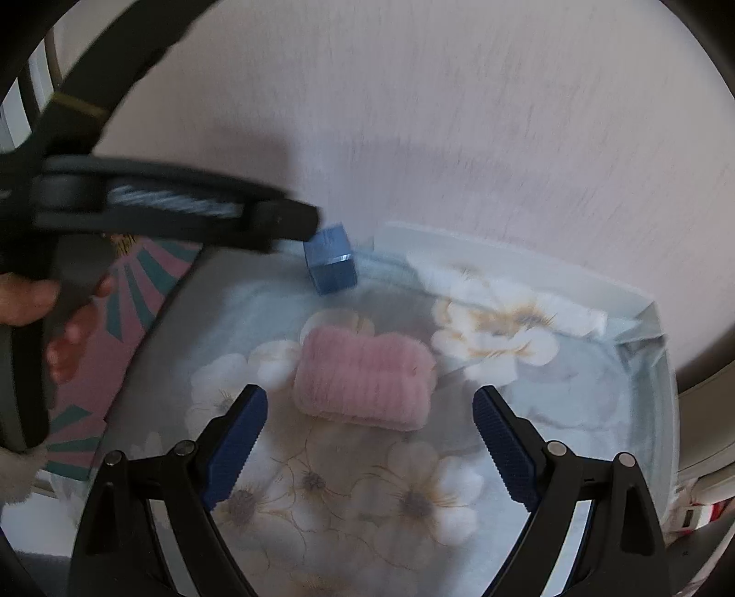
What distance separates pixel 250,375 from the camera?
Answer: About 18.4 cm
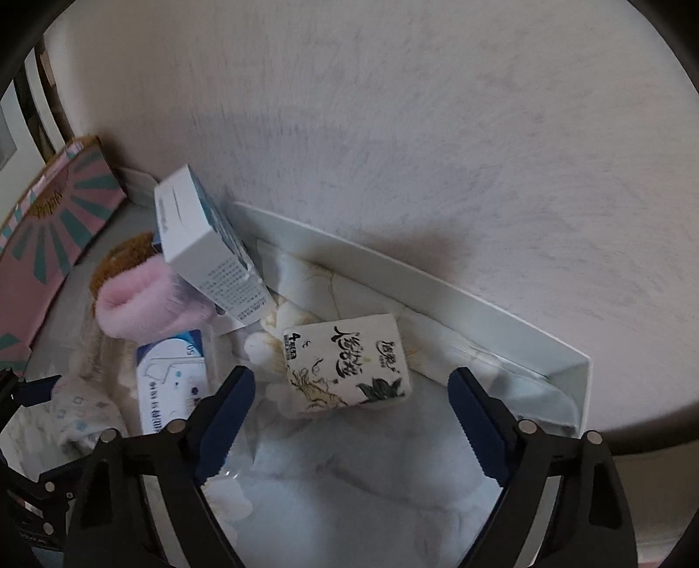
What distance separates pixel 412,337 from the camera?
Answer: About 13.1 cm
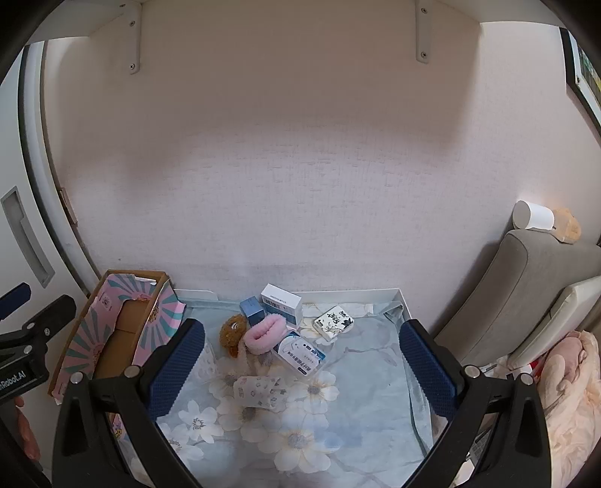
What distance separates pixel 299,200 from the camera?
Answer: About 31.4 cm
